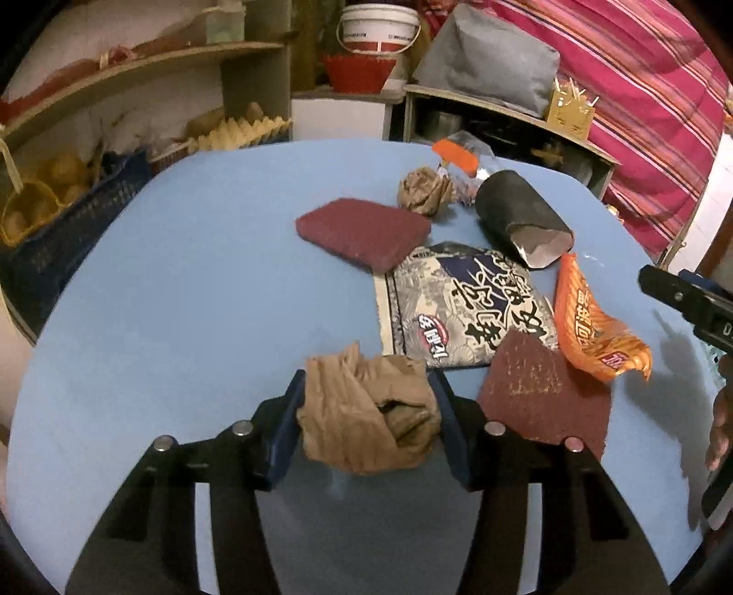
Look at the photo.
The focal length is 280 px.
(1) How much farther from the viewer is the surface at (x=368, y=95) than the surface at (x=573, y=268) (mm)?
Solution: Around 504 millimeters
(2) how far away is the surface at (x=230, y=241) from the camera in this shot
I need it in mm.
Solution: Around 202 millimeters
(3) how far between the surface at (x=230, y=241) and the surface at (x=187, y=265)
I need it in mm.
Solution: Around 40 millimeters
